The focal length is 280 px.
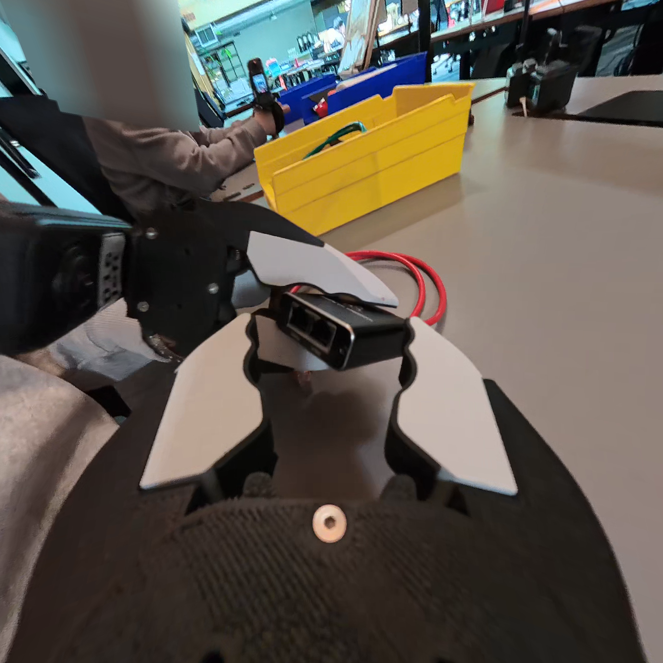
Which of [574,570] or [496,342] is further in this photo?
[496,342]

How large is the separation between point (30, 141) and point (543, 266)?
127.6 cm

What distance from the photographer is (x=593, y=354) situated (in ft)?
0.603

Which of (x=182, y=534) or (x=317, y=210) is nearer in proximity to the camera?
(x=182, y=534)

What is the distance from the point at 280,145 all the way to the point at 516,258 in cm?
43.9

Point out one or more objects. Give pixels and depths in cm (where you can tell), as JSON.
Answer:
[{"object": "yellow bin", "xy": [366, 168], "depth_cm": 37.0}, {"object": "red cord", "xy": [443, 294]}, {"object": "grey sleeve", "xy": [161, 161], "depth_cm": 80.3}, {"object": "table", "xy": [538, 251], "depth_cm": 26.3}, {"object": "switch", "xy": [344, 332], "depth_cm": 11.9}]

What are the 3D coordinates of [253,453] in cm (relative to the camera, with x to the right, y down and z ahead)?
(-2.0, 3.1, 7.0)

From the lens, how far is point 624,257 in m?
0.229

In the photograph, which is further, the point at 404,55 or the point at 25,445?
the point at 404,55

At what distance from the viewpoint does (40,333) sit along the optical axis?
8.6 cm

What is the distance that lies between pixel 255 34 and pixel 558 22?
534.4cm

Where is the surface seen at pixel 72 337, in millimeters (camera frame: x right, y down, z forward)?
(-247, 5, 265)

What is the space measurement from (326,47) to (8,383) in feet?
21.894

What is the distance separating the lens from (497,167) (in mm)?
400

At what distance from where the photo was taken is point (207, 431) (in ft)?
0.233

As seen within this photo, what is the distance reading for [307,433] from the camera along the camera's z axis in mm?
206

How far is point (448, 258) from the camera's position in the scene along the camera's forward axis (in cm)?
29.5

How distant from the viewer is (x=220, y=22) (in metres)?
4.621
